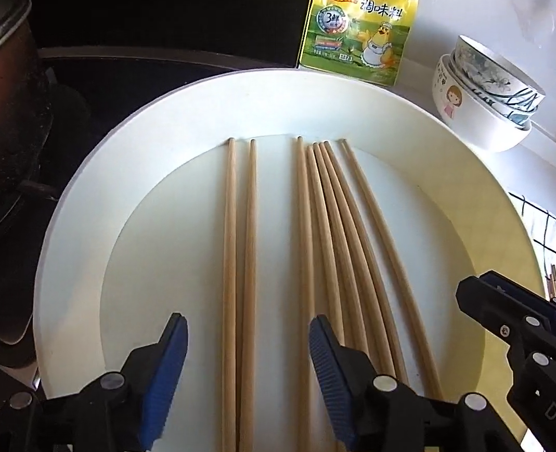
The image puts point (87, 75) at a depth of 0.308 meters.
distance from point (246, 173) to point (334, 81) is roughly 0.094 meters
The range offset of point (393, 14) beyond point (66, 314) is 0.181 meters.
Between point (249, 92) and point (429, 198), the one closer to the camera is point (249, 92).
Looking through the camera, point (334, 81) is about 0.211 meters away.
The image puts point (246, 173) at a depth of 0.220 meters.
